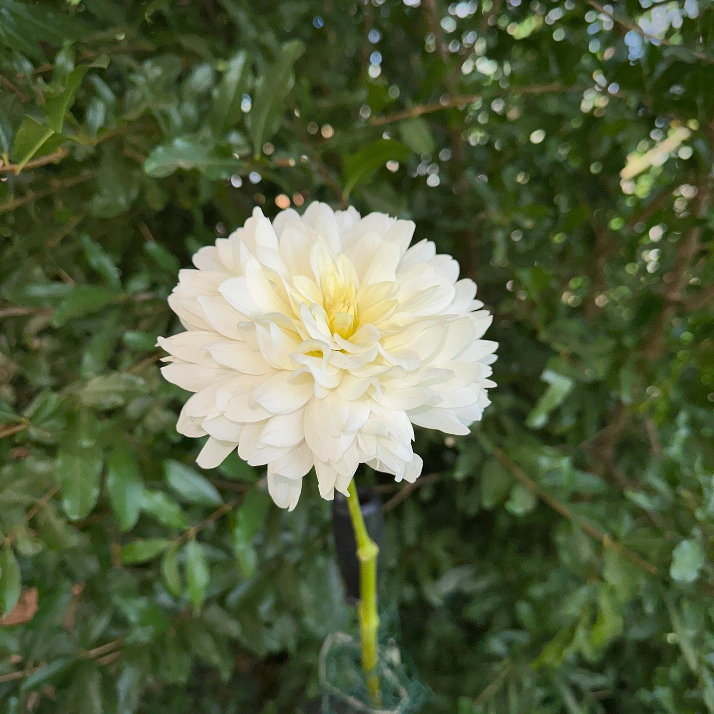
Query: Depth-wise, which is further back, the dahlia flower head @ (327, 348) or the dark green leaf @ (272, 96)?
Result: dark green leaf
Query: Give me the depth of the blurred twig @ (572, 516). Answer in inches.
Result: 13
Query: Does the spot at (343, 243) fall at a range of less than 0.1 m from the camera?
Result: No
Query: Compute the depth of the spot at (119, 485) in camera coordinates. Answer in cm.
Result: 27
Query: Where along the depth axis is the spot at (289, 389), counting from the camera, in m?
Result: 0.19
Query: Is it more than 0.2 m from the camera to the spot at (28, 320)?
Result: Yes
